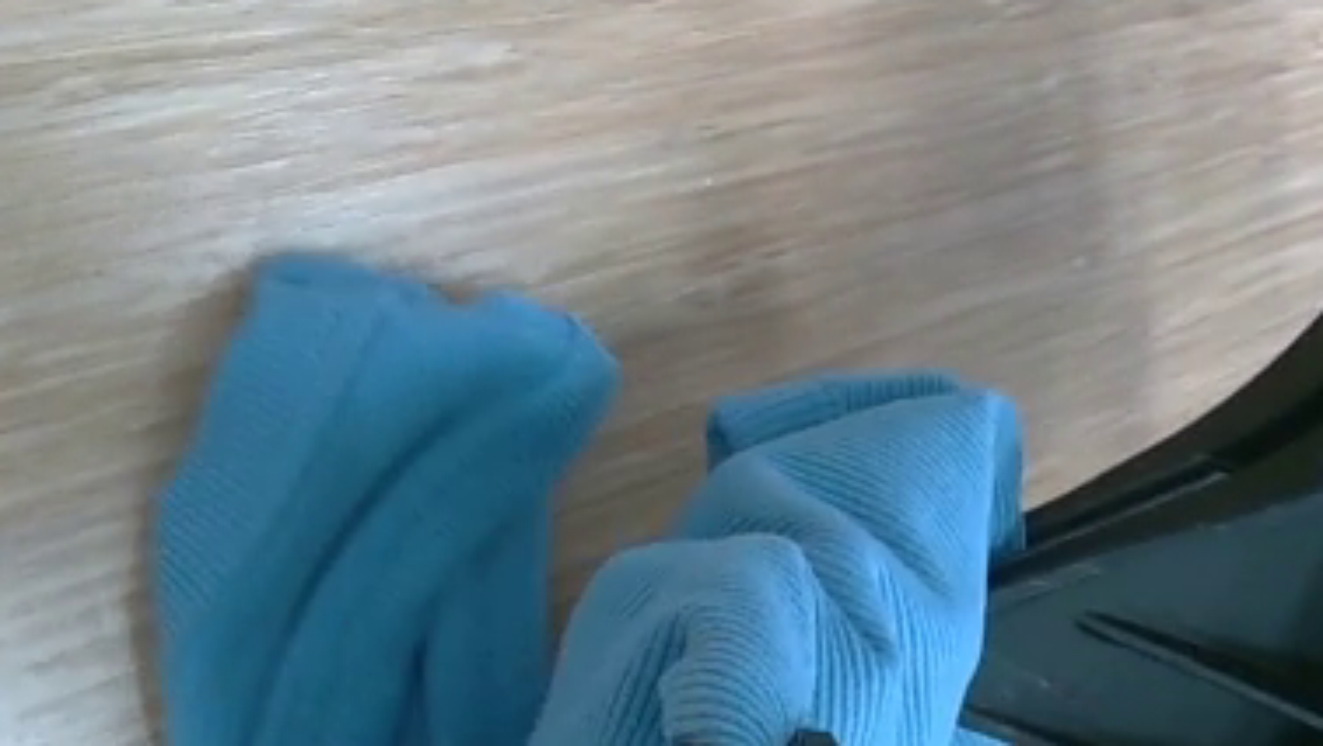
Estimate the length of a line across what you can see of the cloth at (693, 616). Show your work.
Physical size ~ 12.1 cm
Endpoints: (159, 616), (981, 616)
Size in the image = 981 - 159 = 822 px
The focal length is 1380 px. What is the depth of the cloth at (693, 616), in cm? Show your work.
Distance = focal length * physical size / size in the image = 1380 * 12.1 / 822 = 20.3 cm
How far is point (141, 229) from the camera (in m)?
0.19
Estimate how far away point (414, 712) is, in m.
0.23
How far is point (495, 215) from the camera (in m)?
0.23
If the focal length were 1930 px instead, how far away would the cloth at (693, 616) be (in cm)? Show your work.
Distance = focal length * physical size / size in the image = 1930 * 12.1 / 822 = 28.4 cm
